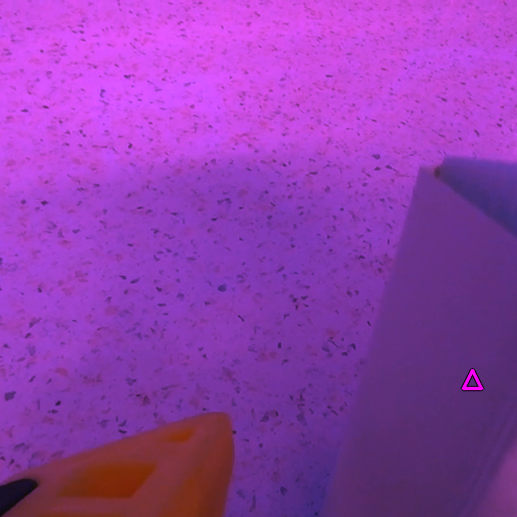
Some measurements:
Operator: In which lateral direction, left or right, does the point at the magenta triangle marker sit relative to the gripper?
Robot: Right.
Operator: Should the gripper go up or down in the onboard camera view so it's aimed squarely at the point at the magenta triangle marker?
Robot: Up.
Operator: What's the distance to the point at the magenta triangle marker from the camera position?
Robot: 2 inches.
